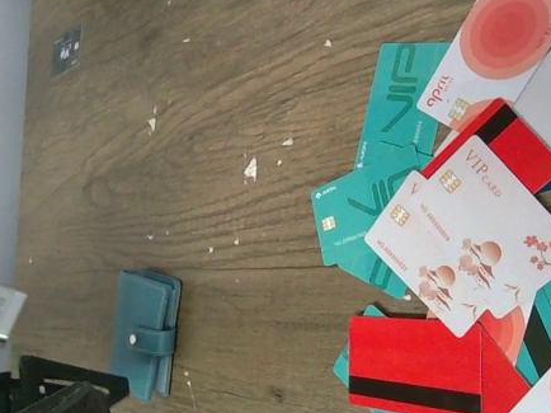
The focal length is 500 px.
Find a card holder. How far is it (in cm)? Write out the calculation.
Location: (149, 297)
Opposite edges: (139, 396), (151, 272)
Apparent span = sqrt((151 - 139)^2 + (396 - 272)^2) = 125 px
True span ≈ 11.0 cm
Distance = focal length * true span / apparent span = 500 * 11.0 / 125 = 44.0 cm
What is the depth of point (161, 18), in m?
0.494
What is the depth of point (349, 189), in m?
0.325
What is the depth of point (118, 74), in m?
0.544
